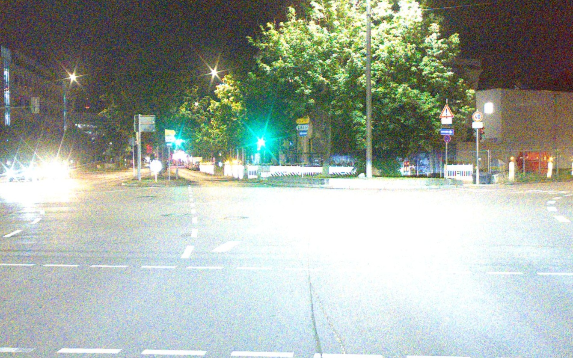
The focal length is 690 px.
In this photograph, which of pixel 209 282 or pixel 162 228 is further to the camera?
pixel 162 228

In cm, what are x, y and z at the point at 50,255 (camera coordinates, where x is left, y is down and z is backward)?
(372, 115, -1115)

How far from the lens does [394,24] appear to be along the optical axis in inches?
1720

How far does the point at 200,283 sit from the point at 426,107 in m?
35.2

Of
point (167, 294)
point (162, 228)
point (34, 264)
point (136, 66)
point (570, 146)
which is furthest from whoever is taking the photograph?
point (570, 146)

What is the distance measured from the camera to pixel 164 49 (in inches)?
2340

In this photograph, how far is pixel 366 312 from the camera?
7.00m

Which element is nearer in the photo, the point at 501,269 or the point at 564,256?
the point at 501,269

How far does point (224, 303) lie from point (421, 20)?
120 feet

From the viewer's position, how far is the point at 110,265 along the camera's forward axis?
33.3 feet

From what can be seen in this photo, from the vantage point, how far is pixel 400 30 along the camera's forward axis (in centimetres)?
4171

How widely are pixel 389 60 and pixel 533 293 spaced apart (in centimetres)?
4078

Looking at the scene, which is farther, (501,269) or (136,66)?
(136,66)

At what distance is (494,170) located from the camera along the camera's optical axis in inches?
1974

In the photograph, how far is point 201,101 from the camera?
59.4m

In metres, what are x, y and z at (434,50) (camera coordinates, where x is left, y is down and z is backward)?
(-9.07, -7.52, -41.69)

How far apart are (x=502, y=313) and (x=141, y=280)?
14.7ft

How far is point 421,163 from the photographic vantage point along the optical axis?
56690 mm

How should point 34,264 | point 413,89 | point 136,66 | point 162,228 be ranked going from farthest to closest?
point 136,66, point 413,89, point 162,228, point 34,264

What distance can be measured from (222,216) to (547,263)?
1017 cm

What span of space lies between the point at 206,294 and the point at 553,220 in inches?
433

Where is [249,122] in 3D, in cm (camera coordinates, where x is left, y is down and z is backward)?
(301, -435, -5609)

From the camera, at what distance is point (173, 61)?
58.2m
